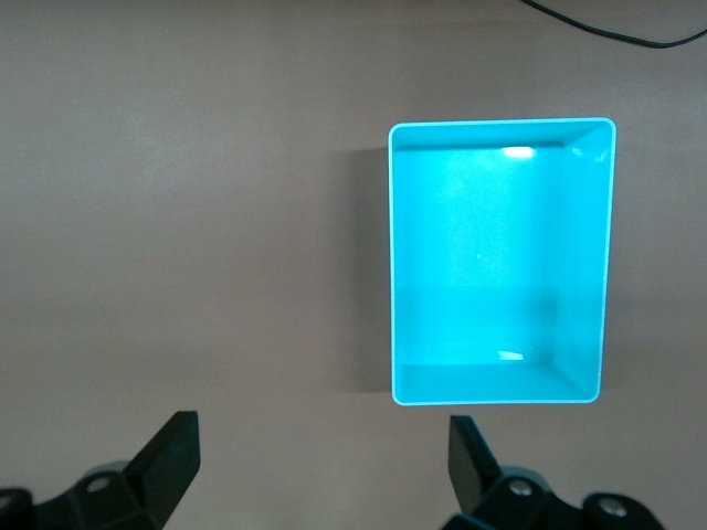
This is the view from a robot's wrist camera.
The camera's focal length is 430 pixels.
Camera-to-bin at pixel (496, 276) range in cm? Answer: 57.4 centimetres.
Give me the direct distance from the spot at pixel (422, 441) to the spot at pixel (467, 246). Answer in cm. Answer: 28.6 centimetres.
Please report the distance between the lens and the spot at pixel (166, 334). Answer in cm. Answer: 60.3 centimetres.
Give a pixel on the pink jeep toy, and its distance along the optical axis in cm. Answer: Not in frame.
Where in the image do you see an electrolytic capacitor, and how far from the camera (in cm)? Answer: Not visible.
